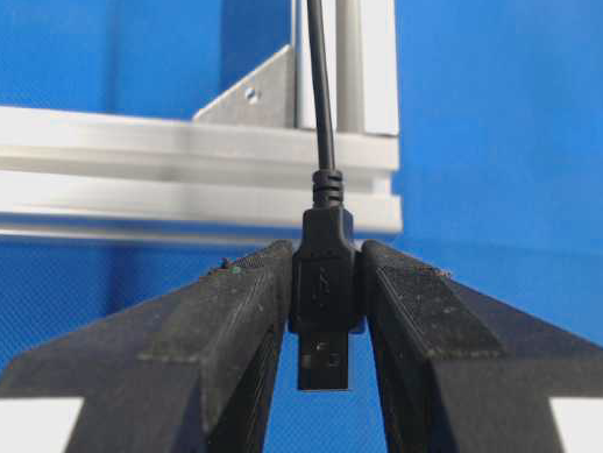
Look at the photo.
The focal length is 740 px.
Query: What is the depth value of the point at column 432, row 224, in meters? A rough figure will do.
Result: 0.24
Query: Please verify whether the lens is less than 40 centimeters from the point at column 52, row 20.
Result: yes
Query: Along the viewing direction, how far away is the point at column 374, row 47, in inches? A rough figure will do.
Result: 9
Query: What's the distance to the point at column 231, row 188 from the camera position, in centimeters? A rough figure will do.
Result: 21
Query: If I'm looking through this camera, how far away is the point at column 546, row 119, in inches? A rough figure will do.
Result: 10
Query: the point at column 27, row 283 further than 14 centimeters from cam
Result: yes
